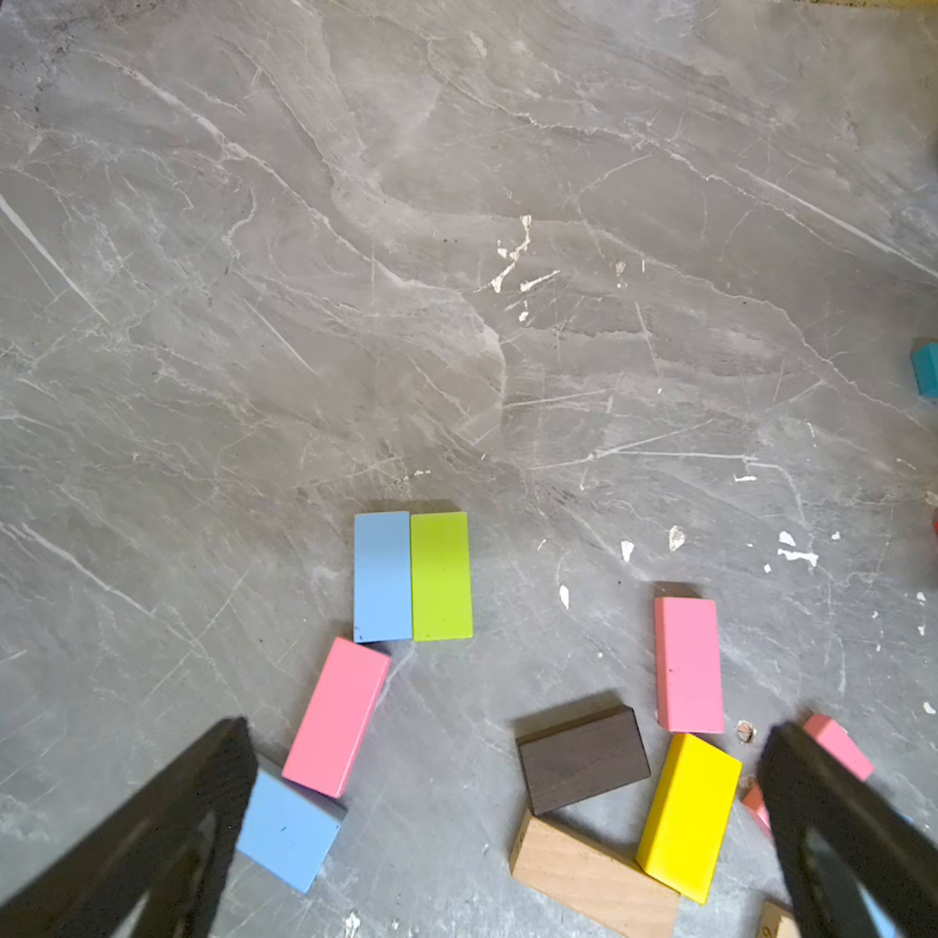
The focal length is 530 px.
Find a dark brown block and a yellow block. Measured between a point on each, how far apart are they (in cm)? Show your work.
Dark brown block: at (584, 759), depth: about 25.1 cm
Yellow block: at (689, 815), depth: about 24.8 cm
Gap in the image plane: about 5.4 cm
Depth gap = 25.1 - 24.8 = 0.3 cm
Straight-line distance = sqrt(gap in the image plane^2 + depth gap^2) = sqrt(5.4^2 + 0.3^2) = 5.4 cm
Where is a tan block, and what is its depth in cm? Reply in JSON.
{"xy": [588, 878], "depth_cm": 23.8}
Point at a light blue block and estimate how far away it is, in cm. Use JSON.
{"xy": [382, 577], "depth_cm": 26.7}
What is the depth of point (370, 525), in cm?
27.3
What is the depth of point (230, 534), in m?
0.282
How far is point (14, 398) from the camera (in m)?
0.293
